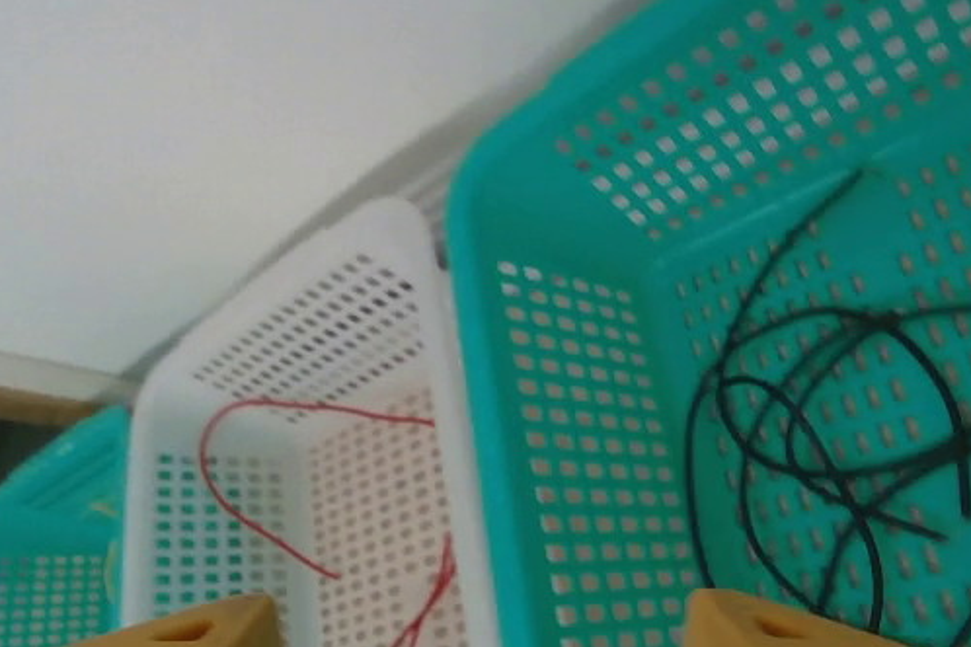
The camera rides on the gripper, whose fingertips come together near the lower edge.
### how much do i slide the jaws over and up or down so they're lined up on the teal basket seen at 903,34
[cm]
14.7 to the right / 5.1 up

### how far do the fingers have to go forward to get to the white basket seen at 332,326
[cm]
31.9

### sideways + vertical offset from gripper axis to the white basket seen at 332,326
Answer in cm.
8.5 to the left / 10.9 down

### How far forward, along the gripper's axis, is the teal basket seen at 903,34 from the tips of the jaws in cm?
22.3

